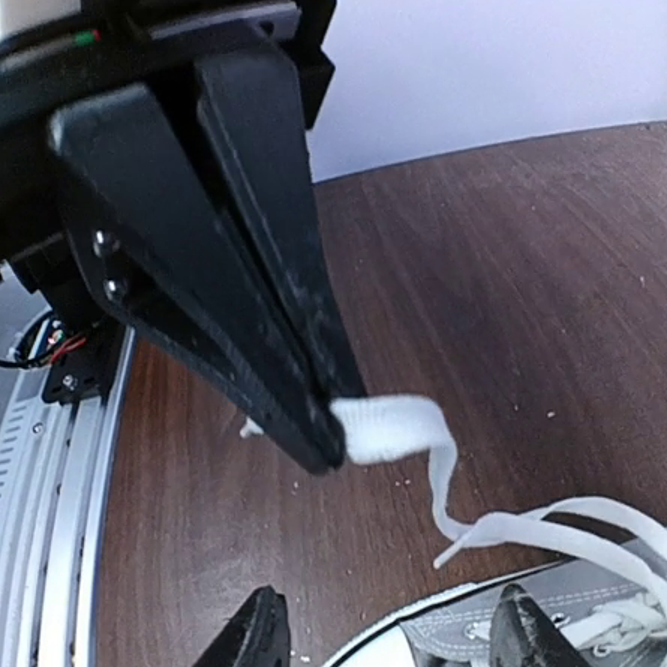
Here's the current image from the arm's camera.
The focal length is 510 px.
Please say distance from gripper finger tip until the shoe at <649, 607>.
[1] 48 cm [2] 23 cm [3] 11 cm [4] 5 cm
3
